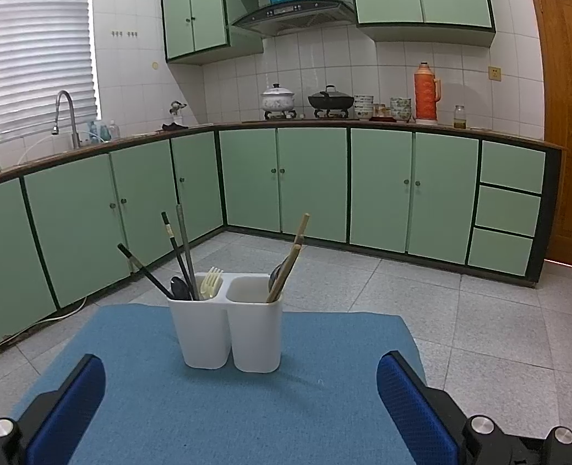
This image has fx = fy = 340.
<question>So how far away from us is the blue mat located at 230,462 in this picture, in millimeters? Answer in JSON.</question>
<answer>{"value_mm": 295}</answer>
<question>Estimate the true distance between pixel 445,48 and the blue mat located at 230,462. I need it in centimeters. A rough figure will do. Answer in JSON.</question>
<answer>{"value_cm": 236}</answer>
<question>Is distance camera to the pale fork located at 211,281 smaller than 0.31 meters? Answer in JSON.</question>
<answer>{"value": false}</answer>
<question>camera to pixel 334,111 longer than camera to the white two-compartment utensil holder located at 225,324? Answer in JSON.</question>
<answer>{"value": true}</answer>
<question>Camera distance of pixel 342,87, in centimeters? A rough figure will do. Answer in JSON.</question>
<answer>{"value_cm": 222}</answer>
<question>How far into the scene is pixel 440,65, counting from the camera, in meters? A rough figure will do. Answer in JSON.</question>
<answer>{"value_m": 1.85}</answer>
